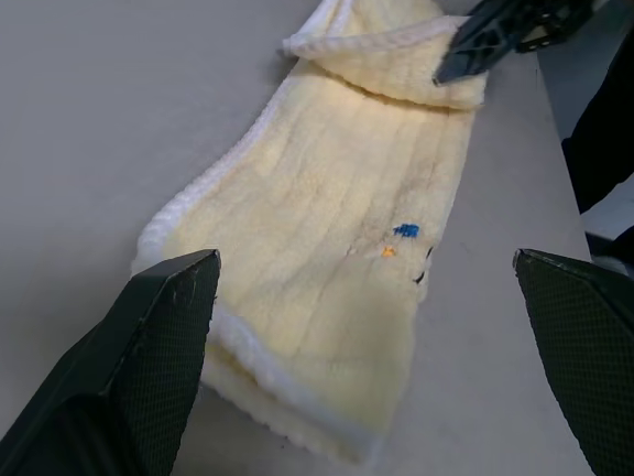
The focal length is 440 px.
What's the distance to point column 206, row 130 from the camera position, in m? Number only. 0.224
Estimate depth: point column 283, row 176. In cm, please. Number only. 20.1
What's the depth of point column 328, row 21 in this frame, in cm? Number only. 27.0
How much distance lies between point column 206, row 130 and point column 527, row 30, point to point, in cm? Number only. 19.0
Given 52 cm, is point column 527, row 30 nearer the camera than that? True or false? True
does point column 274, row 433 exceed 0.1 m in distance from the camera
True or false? True
